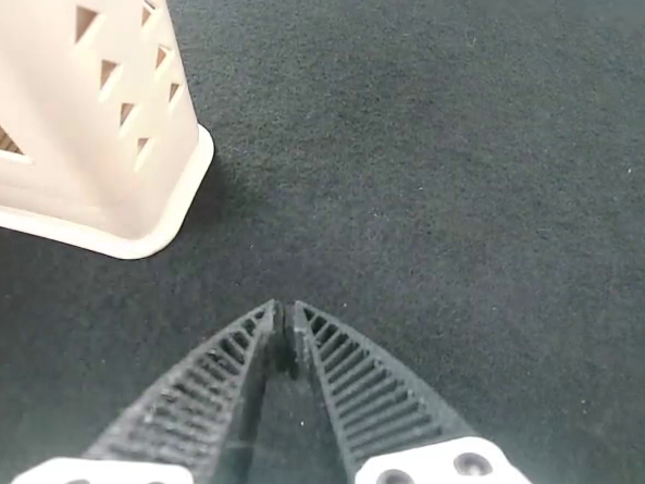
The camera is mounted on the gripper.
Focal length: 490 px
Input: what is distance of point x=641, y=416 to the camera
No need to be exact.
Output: The distance from the camera to point x=641, y=416 is 19 centimeters.
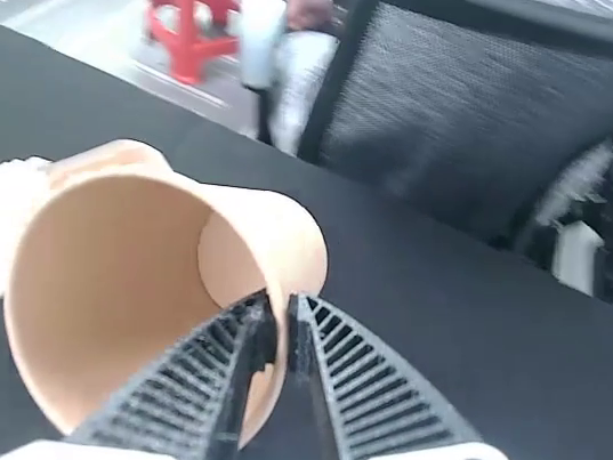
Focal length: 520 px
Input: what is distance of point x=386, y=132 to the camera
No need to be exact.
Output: The distance from the camera to point x=386, y=132 is 65 centimeters.
